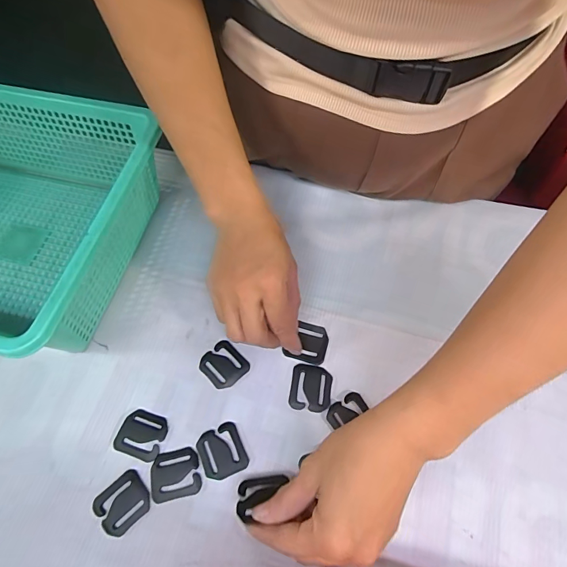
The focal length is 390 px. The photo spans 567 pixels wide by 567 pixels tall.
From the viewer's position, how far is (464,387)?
211 millimetres

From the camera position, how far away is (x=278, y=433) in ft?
1.052

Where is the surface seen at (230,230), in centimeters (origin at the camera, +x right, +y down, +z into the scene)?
(-4.3, -4.3, 31.8)

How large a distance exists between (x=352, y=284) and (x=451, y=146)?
0.486ft

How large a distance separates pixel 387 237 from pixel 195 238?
0.203m

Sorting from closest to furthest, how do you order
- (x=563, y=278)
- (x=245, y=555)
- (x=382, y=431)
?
(x=563, y=278) → (x=382, y=431) → (x=245, y=555)

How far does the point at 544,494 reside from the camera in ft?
0.967

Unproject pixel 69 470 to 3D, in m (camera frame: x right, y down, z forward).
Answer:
(-0.173, 0.151, 0.313)

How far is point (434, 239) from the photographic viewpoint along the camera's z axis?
406 millimetres

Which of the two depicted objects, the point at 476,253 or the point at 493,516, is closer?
the point at 493,516

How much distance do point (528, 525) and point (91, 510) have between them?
329 millimetres

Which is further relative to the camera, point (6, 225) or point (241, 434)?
point (6, 225)

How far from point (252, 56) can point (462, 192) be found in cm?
24.1

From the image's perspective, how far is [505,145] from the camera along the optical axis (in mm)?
362

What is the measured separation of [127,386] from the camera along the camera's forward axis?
1.124ft

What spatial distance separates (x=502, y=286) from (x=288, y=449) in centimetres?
20.1

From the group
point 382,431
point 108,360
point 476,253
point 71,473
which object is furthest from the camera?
point 476,253

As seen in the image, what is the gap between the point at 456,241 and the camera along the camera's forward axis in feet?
1.320

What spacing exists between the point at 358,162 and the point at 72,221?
0.313 meters

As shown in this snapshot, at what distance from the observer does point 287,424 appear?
0.324 meters

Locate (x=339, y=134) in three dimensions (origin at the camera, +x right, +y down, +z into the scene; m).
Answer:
(0.045, -0.120, 0.313)

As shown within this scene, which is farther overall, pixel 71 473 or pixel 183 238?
pixel 183 238

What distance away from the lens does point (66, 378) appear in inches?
13.68
